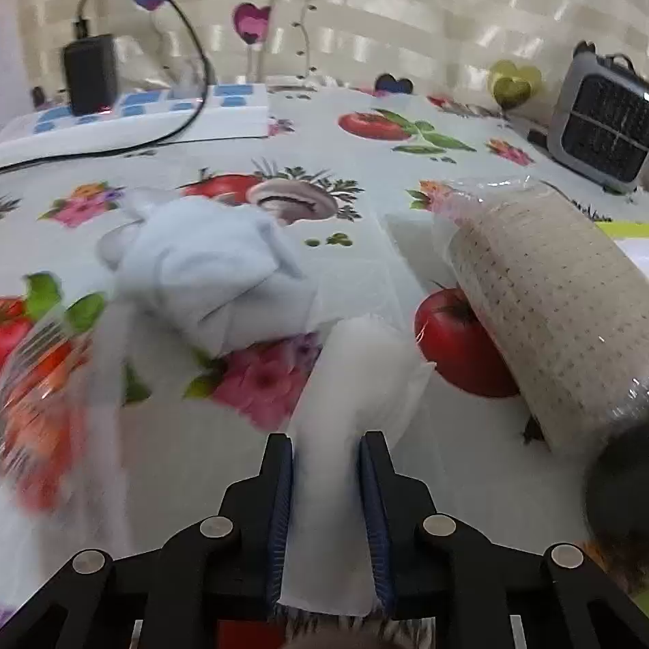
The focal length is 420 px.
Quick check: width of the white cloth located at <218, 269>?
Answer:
approximately 7.9 centimeters
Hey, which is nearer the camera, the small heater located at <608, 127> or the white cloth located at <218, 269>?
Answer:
the white cloth
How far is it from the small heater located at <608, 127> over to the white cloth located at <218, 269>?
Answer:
approximately 41.1 centimeters
